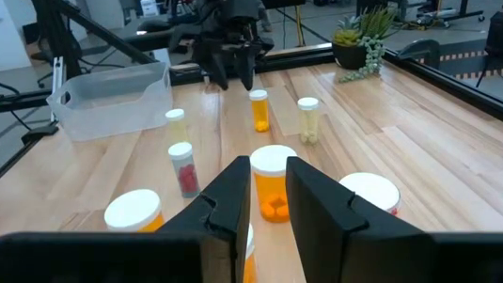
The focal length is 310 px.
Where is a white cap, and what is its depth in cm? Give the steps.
Pixel: (134, 209)
Edges: (105, 221), (159, 201)
Span in pixels = √((159 - 105)² + (221 - 201)²) = 58 px
Physical span ≈ 4.4 cm
Depth = focal length · physical span / span in pixels = 310 · 4.4 / 58 = 23.5 cm
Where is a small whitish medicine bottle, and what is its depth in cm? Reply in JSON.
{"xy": [307, 103], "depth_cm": 40.2}
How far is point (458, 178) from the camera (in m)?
0.335
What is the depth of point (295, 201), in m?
0.095
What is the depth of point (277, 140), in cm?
45.3
